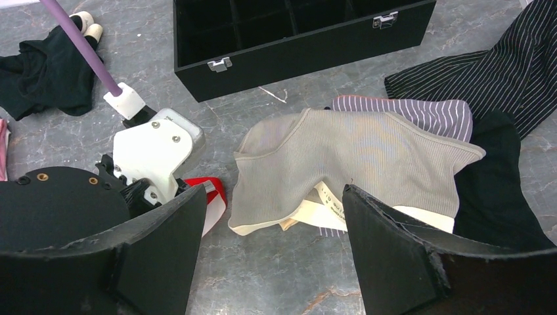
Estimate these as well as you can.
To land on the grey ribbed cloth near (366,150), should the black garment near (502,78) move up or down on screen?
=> Down.
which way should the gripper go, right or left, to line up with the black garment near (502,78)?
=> Right.
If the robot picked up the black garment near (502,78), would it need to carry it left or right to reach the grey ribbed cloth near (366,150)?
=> Left.
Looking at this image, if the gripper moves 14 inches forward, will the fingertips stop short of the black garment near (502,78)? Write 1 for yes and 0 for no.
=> 0
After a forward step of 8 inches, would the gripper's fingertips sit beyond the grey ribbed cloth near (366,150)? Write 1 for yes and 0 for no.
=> 1
